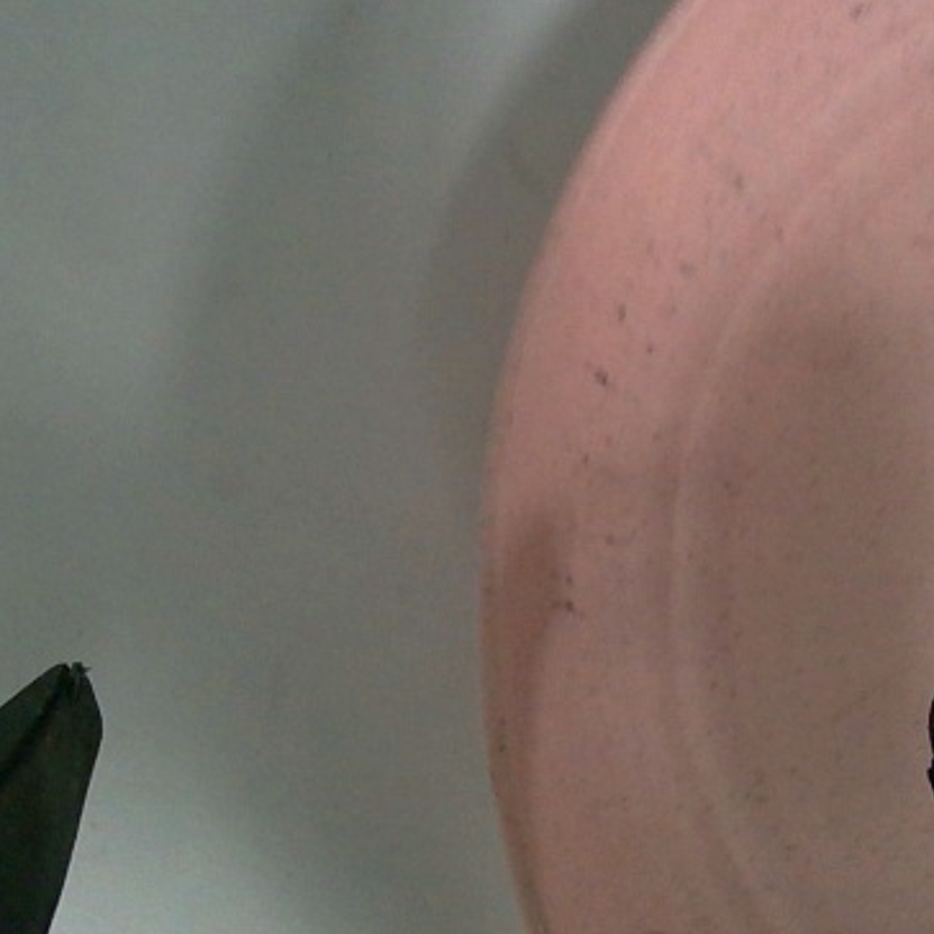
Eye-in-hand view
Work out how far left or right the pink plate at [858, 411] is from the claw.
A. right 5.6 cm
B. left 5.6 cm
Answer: A.
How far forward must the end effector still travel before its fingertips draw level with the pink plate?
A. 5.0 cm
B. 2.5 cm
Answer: A.
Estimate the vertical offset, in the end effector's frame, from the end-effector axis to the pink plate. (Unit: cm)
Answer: up 0.3 cm
